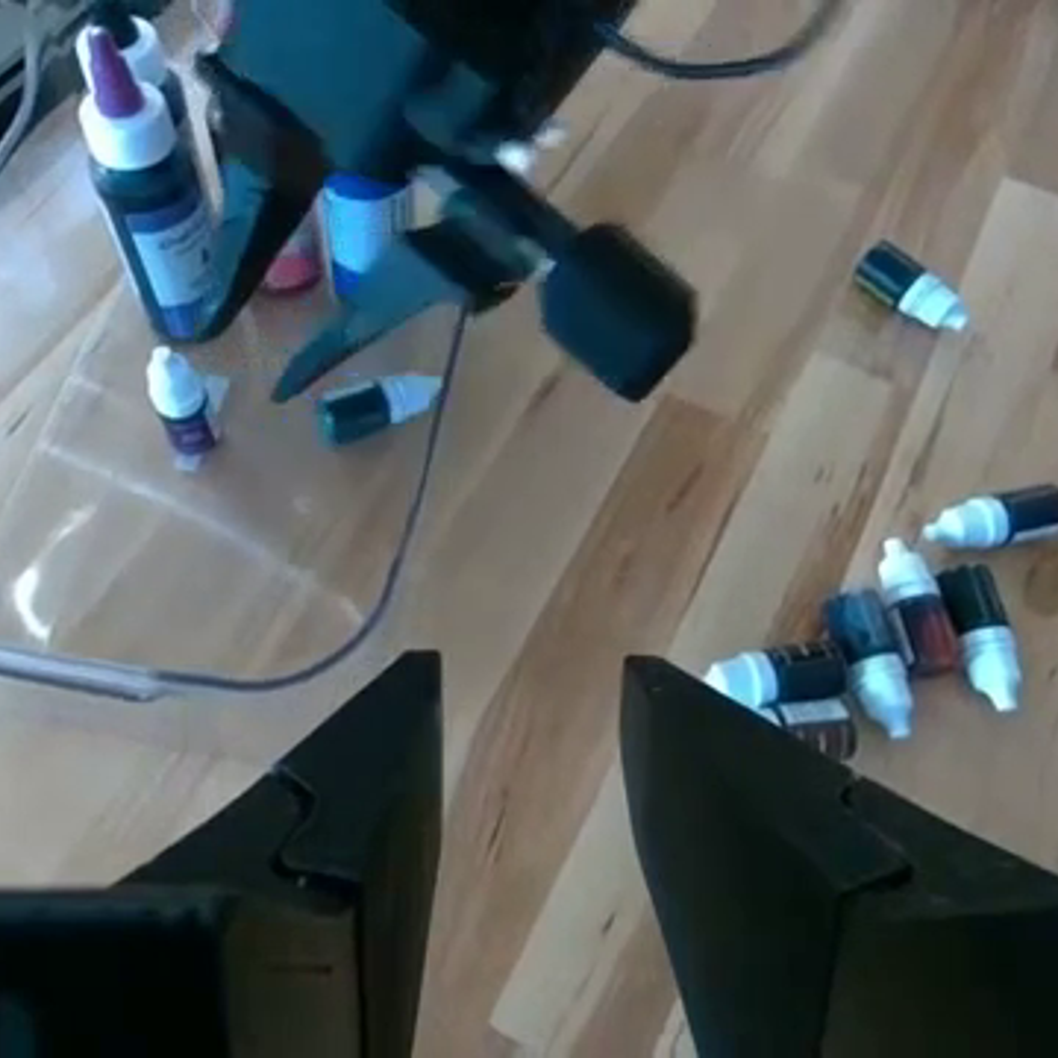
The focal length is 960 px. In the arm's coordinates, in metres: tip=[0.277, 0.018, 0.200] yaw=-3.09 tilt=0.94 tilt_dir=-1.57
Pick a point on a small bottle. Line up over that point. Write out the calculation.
Small bottle: pixel (183, 404)
Going straight down, the gripper lands at: (457, 986)
Error right in the image ~ -0.098 m
Error up in the image ~ 0.179 m
Image right, in the arm's axes = (cos(yaw), sin(yaw)) = (cos(-3.09), sin(-3.09)) = (-0.999, -0.052)
Image up, in the arm's axes = (-sin(yaw), cos(yaw)) = (0.052, -0.999)
Move = error right * image right + error up * image up = -0.098 * (-0.999, -0.052) + 0.179 * (0.052, -0.999) = (0.107, -0.174) m
Goal = tip + move = (0.277, 0.018) + (0.107, -0.174) = (0.384, -0.156) m
Distance to move = sqrt(0.107**2 + (-0.174)**2) = 0.204 m
Already lined up (within 0.02 m)? 0.204 >= 0.02, so no
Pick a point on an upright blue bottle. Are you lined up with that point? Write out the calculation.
Upright blue bottle: pixel (154, 192)
Going straight down, the gripper lands at: (457, 986)
Error right in the image ~ -0.105 m
Error up in the image ~ 0.227 m
Image right, in the arm's axes = (cos(yaw), sin(yaw)) = (cos(-3.09), sin(-3.09)) = (-0.999, -0.052)
Image up, in the arm's axes = (-sin(yaw), cos(yaw)) = (0.052, -0.999)
Move = error right * image right + error up * image up = -0.105 * (-0.999, -0.052) + 0.227 * (0.052, -0.999) = (0.117, -0.221) m
Goal = tip + move = (0.277, 0.018) + (0.117, -0.221) = (0.394, -0.203) m
Distance to move = sqrt(0.117**2 + (-0.221)**2) = 0.250 m
Lined up (within 0.02 m)? 0.250 >= 0.02, so no
